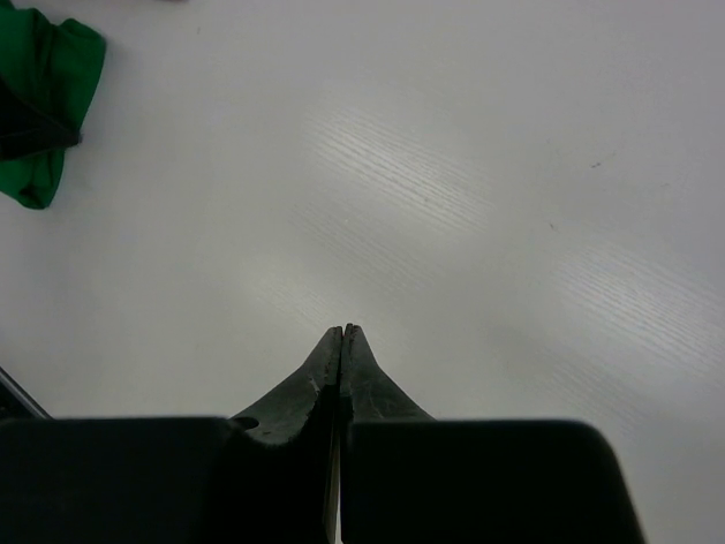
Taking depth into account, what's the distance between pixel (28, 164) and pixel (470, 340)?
466 mm
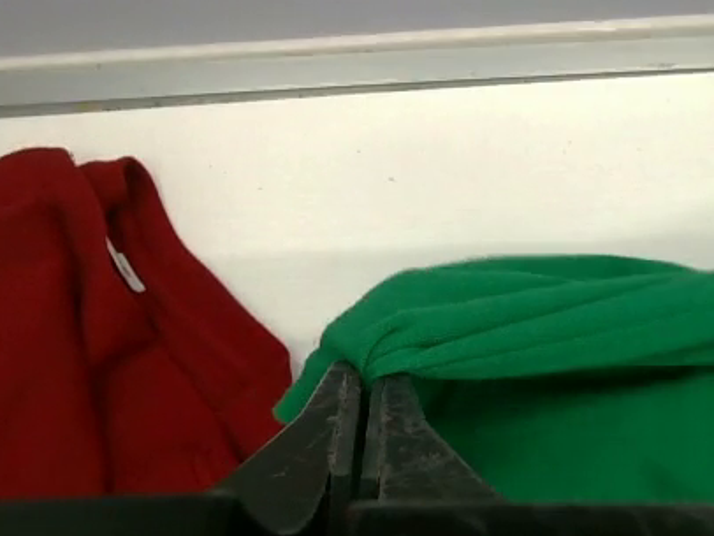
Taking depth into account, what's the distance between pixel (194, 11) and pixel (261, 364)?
194 mm
